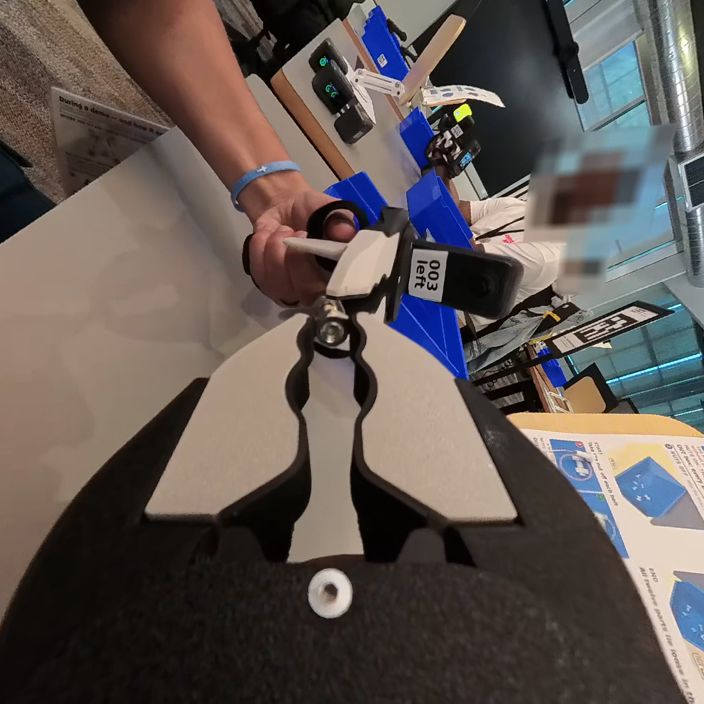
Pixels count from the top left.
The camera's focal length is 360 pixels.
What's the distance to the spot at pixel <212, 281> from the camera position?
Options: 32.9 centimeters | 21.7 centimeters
32.9 centimeters

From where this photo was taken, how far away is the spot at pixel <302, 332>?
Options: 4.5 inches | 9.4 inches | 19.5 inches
4.5 inches

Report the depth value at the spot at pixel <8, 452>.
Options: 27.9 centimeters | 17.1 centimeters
17.1 centimeters

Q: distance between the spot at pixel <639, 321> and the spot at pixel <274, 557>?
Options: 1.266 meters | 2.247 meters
1.266 meters

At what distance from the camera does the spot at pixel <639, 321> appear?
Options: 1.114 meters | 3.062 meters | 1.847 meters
1.114 meters

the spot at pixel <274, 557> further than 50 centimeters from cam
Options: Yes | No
No

